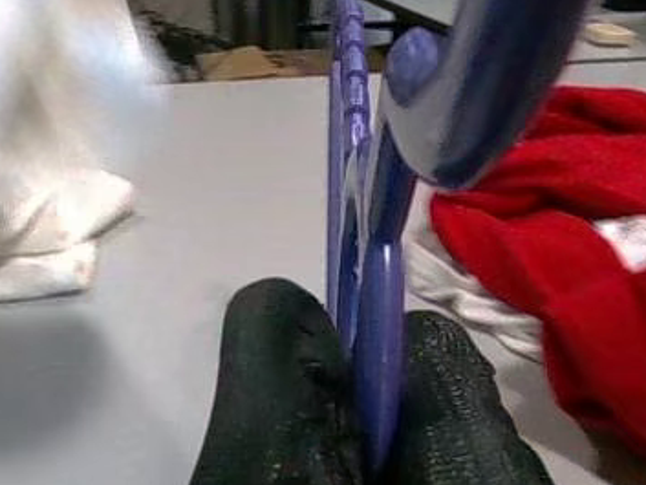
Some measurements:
Looking at the spot at pixel (544, 160) and the spot at pixel (403, 44), what sits nearer the lens is the spot at pixel (403, 44).
The z-distance from the camera to the spot at pixel (288, 299) is 3.3 inches.
From where the picture was taken, the spot at pixel (626, 361) is about 10.7 inches away.
The spot at pixel (473, 216) is farther from the camera than the spot at pixel (355, 346) by 13.3 inches.
